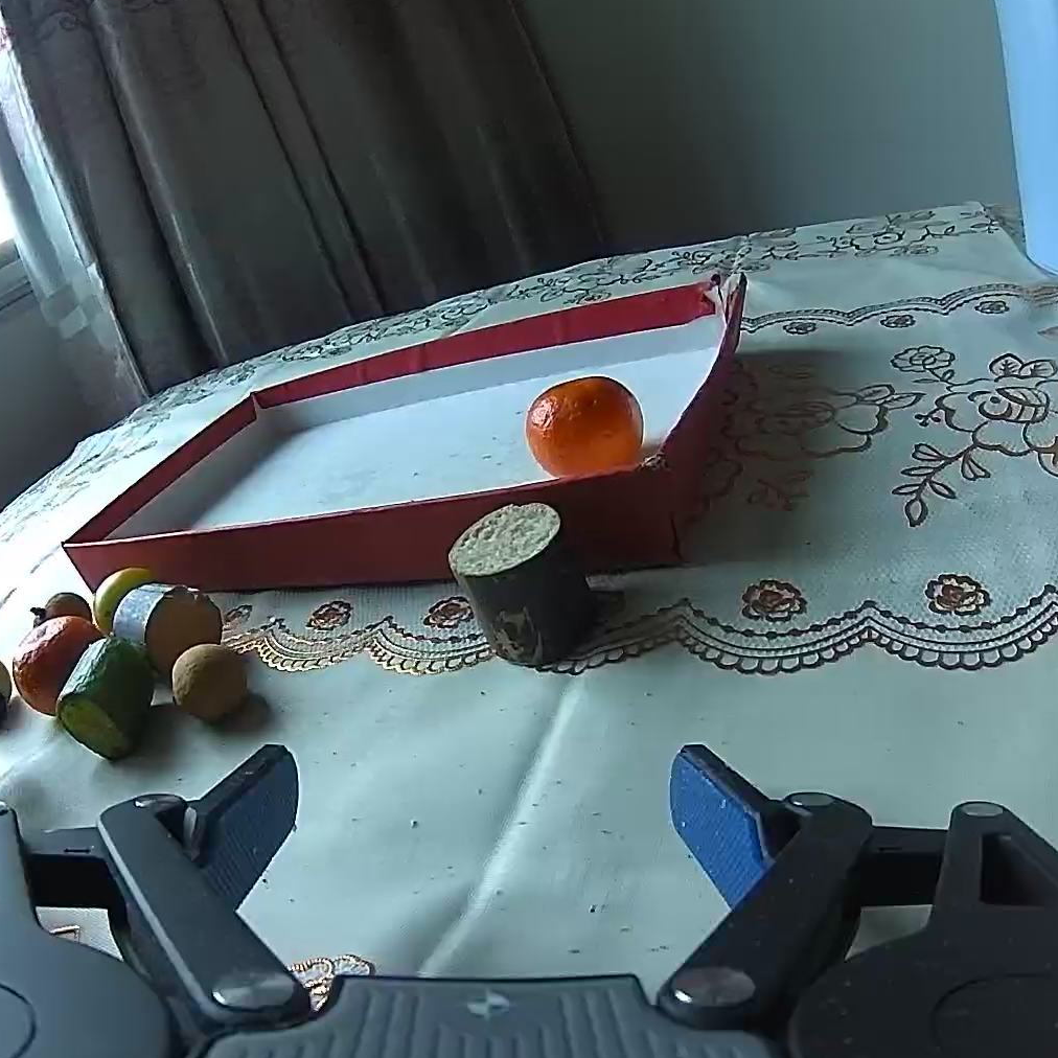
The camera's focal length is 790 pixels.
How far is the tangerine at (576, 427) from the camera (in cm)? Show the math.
Physical size ≈ 4.2 cm
Endpoints: (527, 439), (640, 413)
Apparent size = √((640 − 527)² + (439 − 413)²) = 116 px
Distance = focal length × physical size ÷ apparent size = 790 × 4.2 ÷ 116 = 28.6 cm
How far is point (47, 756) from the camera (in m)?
0.266
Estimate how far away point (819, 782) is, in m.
0.153
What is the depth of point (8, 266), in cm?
90.2
